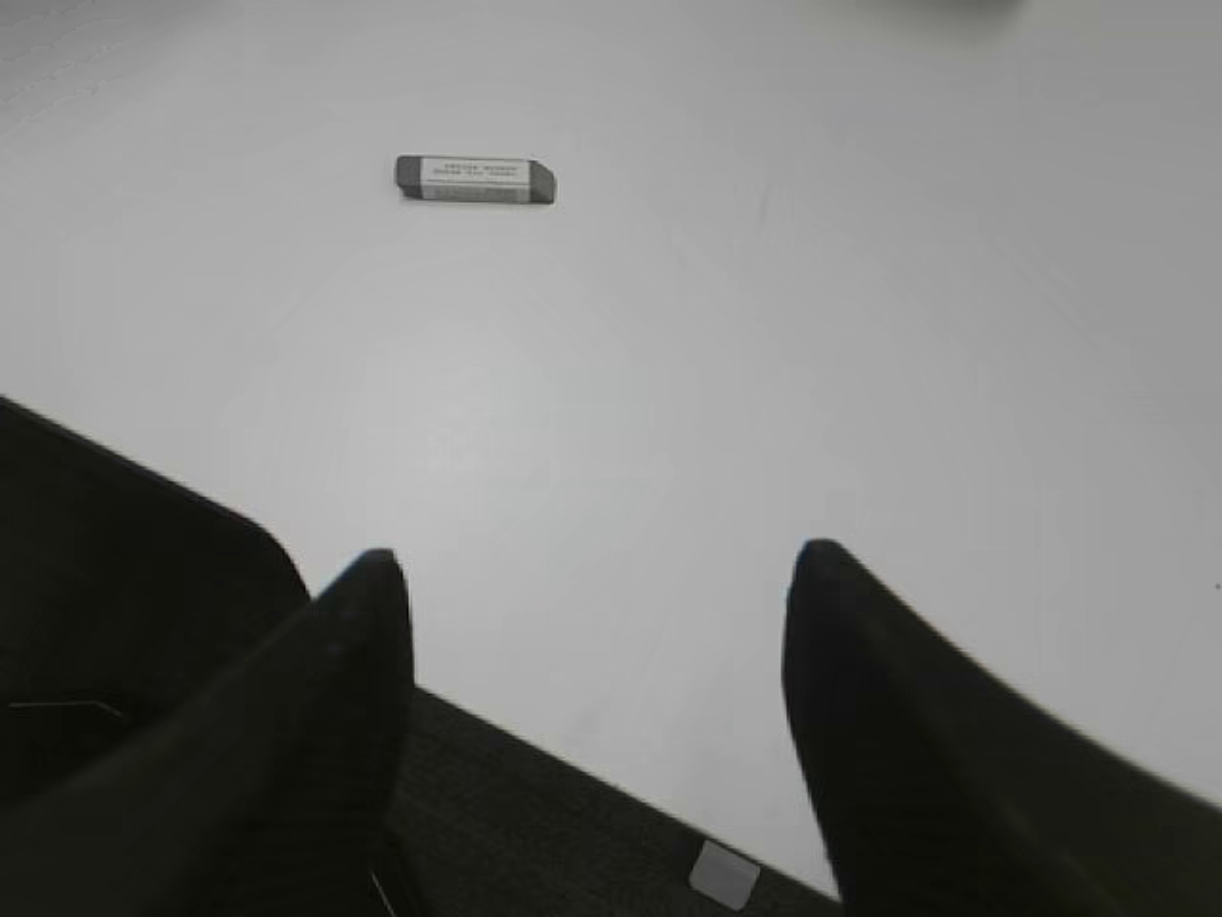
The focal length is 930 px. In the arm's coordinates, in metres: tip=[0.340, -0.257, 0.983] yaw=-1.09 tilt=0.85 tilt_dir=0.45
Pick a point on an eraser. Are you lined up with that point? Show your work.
Eraser: pixel (426, 176)
Spot straight below the gripper: (573, 755)
Gap right in the picture ≈ -0.060 m
Gap up in the picture ≈ 0.220 m
Picture right, in the arm's axes = (cos(yaw), sin(yaw)) = (cos(-1.09), sin(-1.09)) = (0.462, -0.887)
Picture up, in the arm's axes = (-sin(yaw), cos(yaw)) = (0.887, 0.462)
Move = gap right × picture right + gap up × picture up = -0.060 × (0.462, -0.887) + 0.220 × (0.887, 0.462) = (0.167, 0.155) m
New position = tip + move = (0.340, -0.257) + (0.167, 0.155) = (0.507, -0.102) m
Distance to move = √(0.167² + 0.155²) = 0.228 m
Lined up (within 0.02 m)? 0.228 ≥ 0.02, so no
